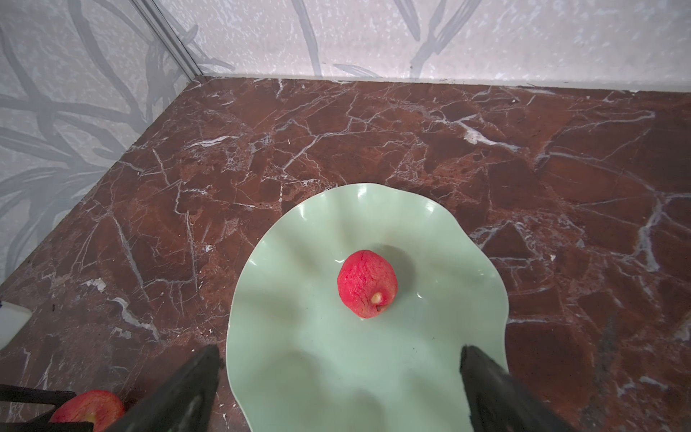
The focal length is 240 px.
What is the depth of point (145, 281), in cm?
34.8
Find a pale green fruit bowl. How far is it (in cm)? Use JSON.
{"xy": [325, 369], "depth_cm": 23.2}
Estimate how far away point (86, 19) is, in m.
0.49
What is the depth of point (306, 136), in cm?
40.9
